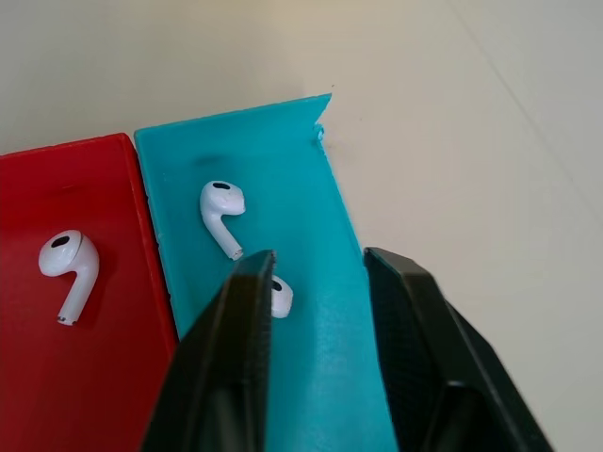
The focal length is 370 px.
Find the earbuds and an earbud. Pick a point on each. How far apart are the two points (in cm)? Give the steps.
Earbuds: pixel (68, 262), depth ≈ 14.2 cm
Earbud: pixel (280, 295), depth ≈ 15.5 cm
Gap in the image plane ≈ 8.3 cm
Depth gap = 15.5 − 14.2 = 1.3 cm
Total distance = √(gap in the image plane² + depth gap²) = √(8.3² + 1.3²) = 8.4 cm
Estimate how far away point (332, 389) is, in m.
0.151
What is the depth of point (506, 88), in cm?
22.9
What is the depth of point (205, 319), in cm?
6.8
